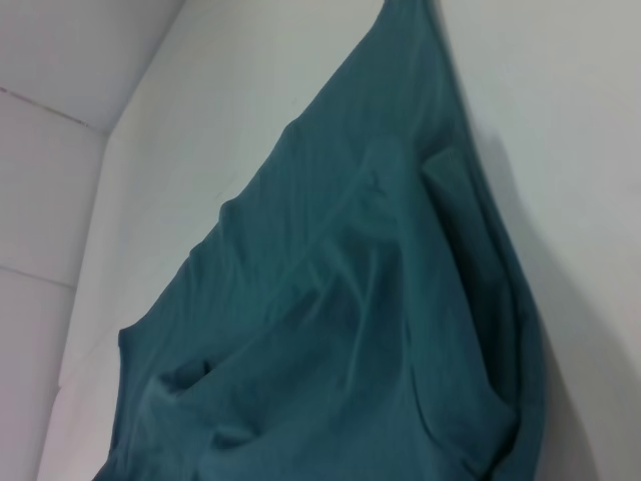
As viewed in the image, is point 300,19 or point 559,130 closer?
point 559,130

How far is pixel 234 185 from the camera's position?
1.985ft

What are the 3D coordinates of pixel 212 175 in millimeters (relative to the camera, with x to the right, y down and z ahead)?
(-126, -75, 676)

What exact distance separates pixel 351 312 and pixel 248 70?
0.415 meters

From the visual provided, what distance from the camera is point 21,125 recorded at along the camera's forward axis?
125.1 cm

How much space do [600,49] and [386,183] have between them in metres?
0.135

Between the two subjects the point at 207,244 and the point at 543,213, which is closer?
the point at 543,213

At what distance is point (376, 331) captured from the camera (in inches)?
12.87

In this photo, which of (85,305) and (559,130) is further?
(85,305)

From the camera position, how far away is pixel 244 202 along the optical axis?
551mm

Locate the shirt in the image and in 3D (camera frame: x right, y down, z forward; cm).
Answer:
[341,320], at (0.9, 4.6, 36.2)

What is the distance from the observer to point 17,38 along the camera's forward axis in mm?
1159

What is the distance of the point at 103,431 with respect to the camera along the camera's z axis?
0.719 m

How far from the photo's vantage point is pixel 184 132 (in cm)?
83.4

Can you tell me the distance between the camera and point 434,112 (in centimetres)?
35.8

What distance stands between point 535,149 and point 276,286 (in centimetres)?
22.4

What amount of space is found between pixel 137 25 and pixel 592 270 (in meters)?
1.097

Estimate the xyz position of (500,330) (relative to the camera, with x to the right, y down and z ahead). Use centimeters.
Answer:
(7.4, 3.7, 26.0)
